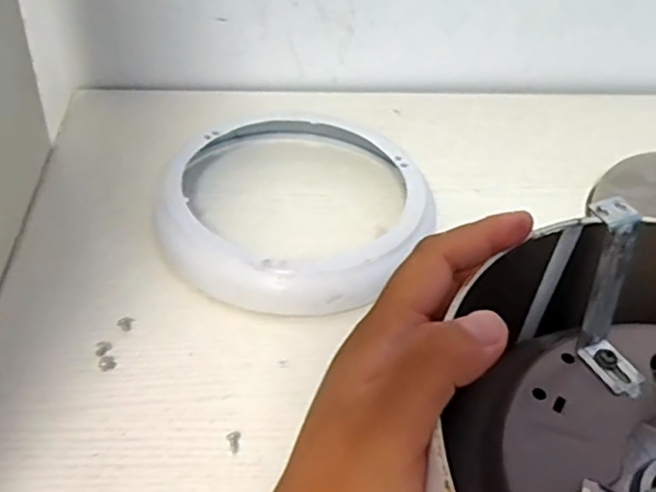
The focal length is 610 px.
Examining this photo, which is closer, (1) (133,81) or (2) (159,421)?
(2) (159,421)

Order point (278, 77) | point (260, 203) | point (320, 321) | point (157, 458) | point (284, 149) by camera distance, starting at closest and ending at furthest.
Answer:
point (157, 458) < point (320, 321) < point (260, 203) < point (284, 149) < point (278, 77)

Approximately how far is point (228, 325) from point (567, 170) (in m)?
0.35

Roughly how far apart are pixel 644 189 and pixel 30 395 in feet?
1.47

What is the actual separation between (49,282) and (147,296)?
6.6 centimetres

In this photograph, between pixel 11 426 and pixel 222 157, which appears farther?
pixel 222 157

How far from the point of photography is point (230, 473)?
0.30 m

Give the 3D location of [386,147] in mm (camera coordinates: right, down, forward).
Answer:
(46, -78, 481)

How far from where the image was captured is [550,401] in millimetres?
217

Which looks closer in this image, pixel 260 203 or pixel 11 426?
pixel 11 426

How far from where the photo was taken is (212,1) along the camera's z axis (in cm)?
54.9

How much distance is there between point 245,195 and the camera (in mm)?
475

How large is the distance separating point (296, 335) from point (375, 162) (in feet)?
0.67

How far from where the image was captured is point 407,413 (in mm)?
166

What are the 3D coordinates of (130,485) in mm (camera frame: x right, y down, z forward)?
(-96, 117, 297)

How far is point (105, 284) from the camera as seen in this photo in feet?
1.29

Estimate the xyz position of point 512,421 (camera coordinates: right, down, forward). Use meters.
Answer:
(0.064, 0.061, 0.212)

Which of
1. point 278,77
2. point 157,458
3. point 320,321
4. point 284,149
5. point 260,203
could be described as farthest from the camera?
point 278,77

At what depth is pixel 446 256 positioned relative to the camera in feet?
0.71

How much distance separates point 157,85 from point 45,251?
0.22 meters

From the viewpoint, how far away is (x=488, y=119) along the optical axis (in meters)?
0.59

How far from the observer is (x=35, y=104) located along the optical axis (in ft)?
1.49
